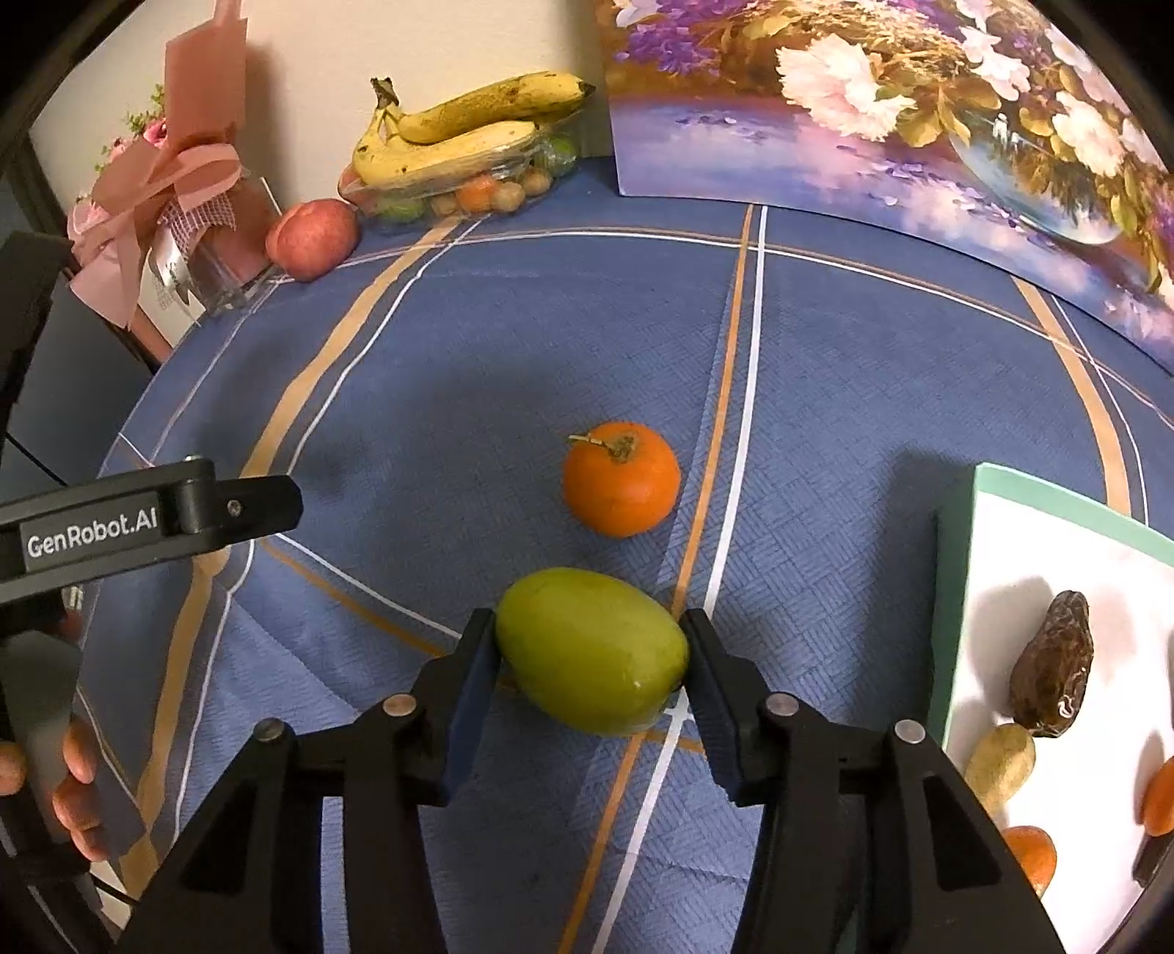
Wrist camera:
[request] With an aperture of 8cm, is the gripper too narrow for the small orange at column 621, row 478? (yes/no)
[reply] No
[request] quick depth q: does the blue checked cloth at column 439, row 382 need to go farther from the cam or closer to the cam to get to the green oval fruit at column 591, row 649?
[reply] Closer
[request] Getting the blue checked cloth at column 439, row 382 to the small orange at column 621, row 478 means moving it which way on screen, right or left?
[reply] Right
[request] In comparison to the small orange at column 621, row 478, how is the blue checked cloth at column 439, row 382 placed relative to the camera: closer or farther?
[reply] Farther
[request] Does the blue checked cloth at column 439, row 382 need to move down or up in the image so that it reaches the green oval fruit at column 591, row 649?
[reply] Down
